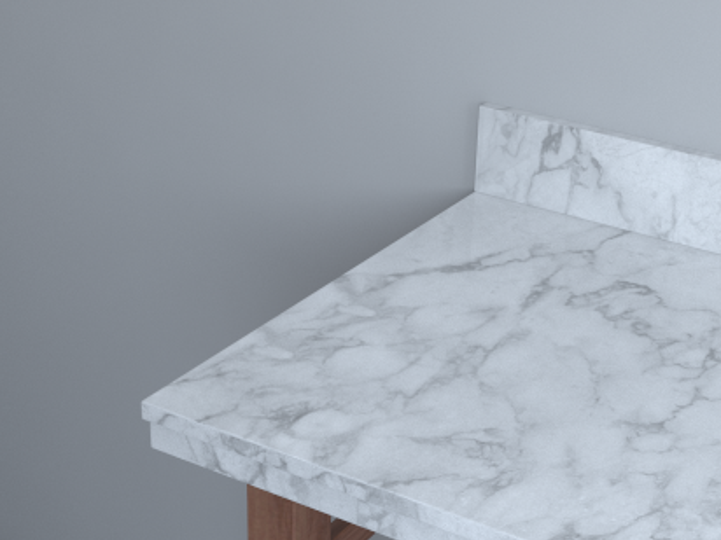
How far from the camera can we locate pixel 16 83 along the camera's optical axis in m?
2.28

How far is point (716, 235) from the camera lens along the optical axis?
1723 mm

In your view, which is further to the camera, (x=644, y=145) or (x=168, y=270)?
(x=168, y=270)

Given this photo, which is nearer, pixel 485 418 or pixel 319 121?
pixel 485 418

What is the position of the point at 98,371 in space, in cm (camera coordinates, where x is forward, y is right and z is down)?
(240, -40, 16)

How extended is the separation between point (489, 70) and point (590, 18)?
0.15m

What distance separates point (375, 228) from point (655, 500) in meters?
0.81

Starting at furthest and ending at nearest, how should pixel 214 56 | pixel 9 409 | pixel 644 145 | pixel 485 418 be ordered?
1. pixel 9 409
2. pixel 214 56
3. pixel 644 145
4. pixel 485 418

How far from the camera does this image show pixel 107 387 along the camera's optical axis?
2.41 m

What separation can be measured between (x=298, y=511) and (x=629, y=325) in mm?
400

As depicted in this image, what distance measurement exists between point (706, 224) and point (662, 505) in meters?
0.54

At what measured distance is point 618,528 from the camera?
4.06ft

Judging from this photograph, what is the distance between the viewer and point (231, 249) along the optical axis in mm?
2163

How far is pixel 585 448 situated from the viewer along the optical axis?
1.35 meters

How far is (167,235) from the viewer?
2221 mm

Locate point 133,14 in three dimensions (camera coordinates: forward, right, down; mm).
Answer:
(2109, -302, -342)

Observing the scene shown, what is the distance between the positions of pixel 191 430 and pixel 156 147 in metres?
0.86

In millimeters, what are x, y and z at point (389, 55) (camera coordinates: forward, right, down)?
(1906, 36, -263)

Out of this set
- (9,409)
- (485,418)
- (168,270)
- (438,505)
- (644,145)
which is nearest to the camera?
(438,505)

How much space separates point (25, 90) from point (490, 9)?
0.79 meters

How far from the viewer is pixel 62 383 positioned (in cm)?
246

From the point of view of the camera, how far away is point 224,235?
216 cm

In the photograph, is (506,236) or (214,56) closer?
(506,236)
